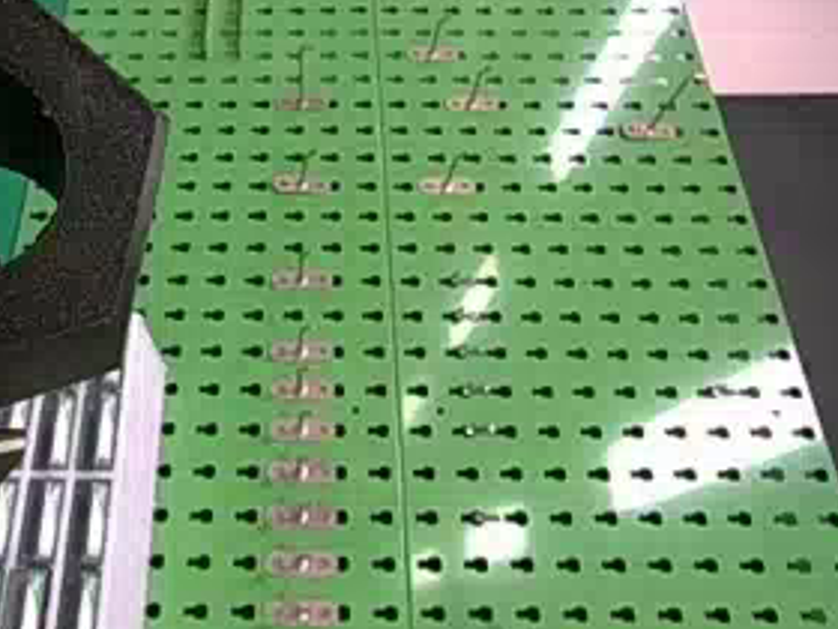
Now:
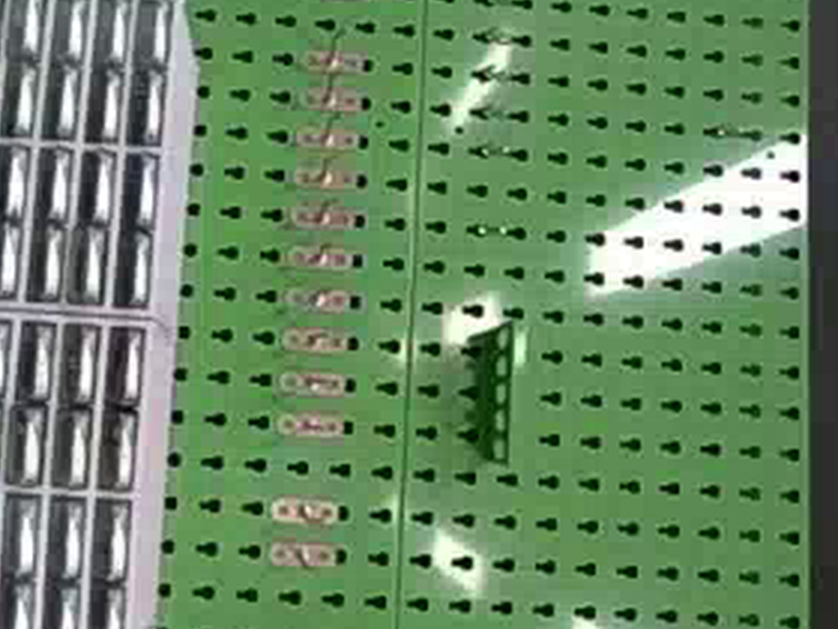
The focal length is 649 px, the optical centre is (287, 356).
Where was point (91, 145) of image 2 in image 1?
[38, 472]
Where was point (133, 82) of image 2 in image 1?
[85, 405]
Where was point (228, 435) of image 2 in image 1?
out of view
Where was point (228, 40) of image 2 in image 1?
[197, 337]
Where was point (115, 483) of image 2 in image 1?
out of view
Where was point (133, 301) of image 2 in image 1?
out of view
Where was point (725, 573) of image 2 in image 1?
out of view
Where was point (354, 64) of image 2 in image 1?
[324, 351]
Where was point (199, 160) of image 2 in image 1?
[166, 460]
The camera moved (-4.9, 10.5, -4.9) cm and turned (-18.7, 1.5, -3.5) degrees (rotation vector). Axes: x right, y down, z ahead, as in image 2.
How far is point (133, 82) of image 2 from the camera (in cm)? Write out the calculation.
Match in image 1: (85, 405)
Lens distortion: small
With the camera's turn undone = (85, 405) rotated by (18.7, -1.5, 3.5) degrees = (63, 175)
Parallax in y = 175 - 82 = 93 px
Pixels from centre = 175 - 356 = -181 px
Depth = (focal length * move down - pixels from centre * move ahead) / parallax = (649 * 10.5 - (-181) * (-4.9)) / 93 = (6814.5 - 886.9) / 93 = 5927.6 / 93 = 63.7 cm
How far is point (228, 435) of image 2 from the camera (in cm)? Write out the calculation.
Match in image 1: out of view, so can't triangulate
Estimated depth ~ 75.6 cm
